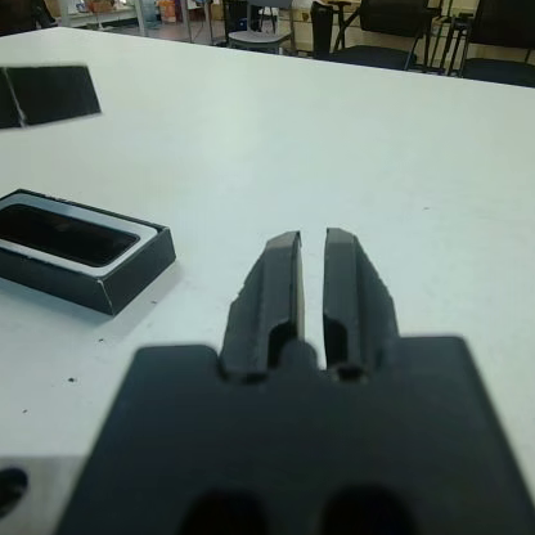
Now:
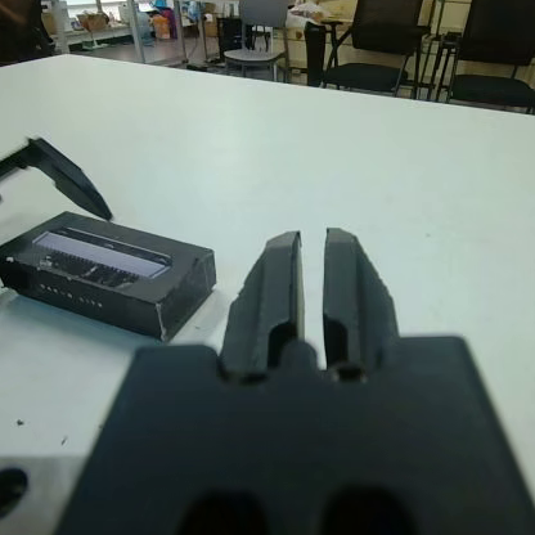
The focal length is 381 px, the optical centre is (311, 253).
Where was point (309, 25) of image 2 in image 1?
[316, 5]
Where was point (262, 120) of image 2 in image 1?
[256, 94]
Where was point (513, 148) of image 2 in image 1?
[524, 125]
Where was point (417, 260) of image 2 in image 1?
[411, 239]
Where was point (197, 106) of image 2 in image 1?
[188, 79]
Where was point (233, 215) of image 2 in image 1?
[213, 189]
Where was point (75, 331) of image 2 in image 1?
[20, 309]
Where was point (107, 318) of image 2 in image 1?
[55, 295]
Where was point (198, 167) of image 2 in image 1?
[181, 140]
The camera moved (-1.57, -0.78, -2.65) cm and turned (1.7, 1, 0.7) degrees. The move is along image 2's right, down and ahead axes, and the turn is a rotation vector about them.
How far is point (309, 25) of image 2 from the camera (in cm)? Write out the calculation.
Same point in image 1: (316, 5)
Lens distortion: small
Corrected for the turn = (316, 5) rotated by (-1.7, -1, -0.7) degrees = (306, 21)
Disparity in y = 21 - 25 = -4 px, too small to triangulate
Depth by eye ≈ 231.3 cm
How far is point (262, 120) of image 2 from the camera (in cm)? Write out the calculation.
Same point in image 1: (256, 94)
Lens distortion: small
Corrected for the turn = (256, 94) rotated by (-1.7, -1, -0.7) degrees = (248, 107)
Disparity in x = 248 - 262 = -14 px
Pixels from centre = 248 - 311 = -63 px
Depth = (focal length × move right - pixels from centre × move ahead) / disparity = (381 × (-1.57) - (-63) × (-2.65)) / (-14) = (-598.17 - 166.95) / (-14) = -765.12 / (-14) = 54.7 cm
